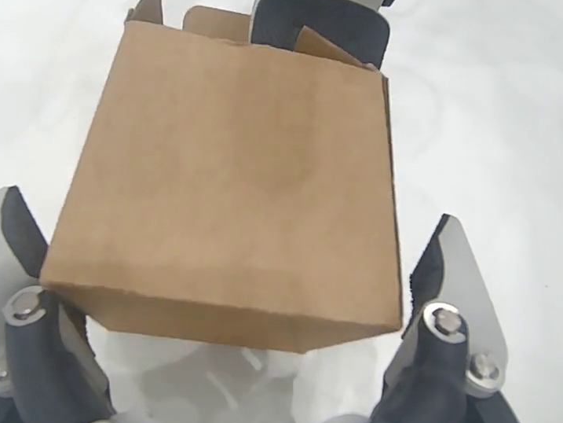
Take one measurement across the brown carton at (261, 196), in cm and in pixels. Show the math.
Actual size ~ 8.0 cm
Opposite edges: (87, 138), (396, 242)
Apparent size = sqrt((396 - 87)**2 + (242 - 138)**2) = 326 px
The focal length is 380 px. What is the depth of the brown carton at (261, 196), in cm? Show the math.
Depth = focal length * actual size / apparent size = 380 * 8.0 / 326 = 9.3 cm
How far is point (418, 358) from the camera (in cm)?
7.6
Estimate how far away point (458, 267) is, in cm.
9.7
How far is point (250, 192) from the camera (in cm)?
9.1
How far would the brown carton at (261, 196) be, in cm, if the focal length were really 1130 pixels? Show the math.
Depth = focal length * actual size / apparent size = 1130 * 8.0 / 326 = 27.7 cm
